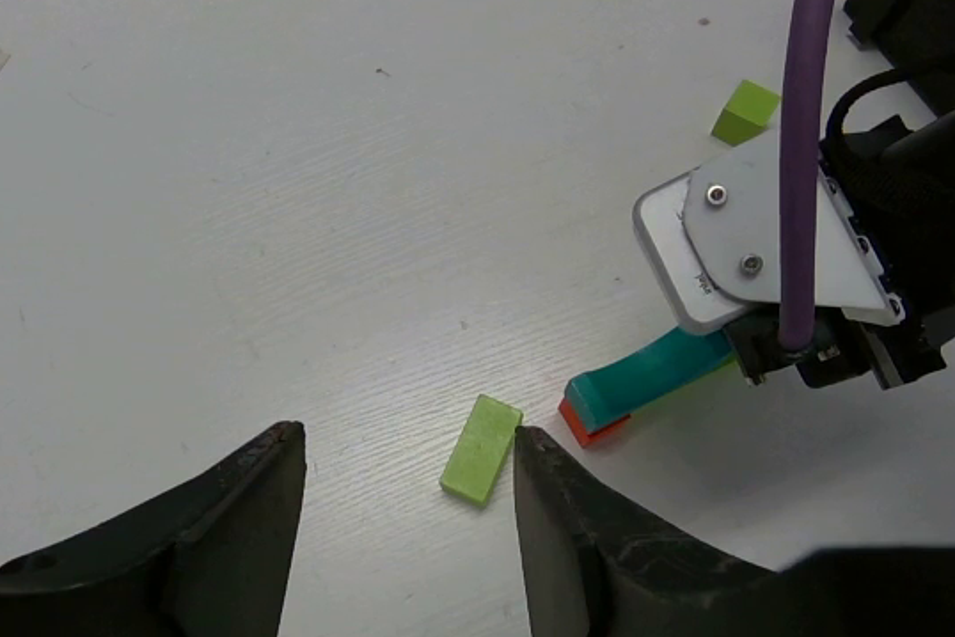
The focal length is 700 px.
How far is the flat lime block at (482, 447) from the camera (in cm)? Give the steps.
True span ≈ 5.1 cm
Opposite edges: (460, 498), (502, 404)
Span in pixels = √((502 - 460)² + (498 - 404)²) = 103 px
Distance = focal length × true span / span in pixels = 700 × 5.1 / 103 = 34.7 cm
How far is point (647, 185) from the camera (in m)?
0.408
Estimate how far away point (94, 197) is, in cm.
42.9
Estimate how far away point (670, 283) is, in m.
0.183
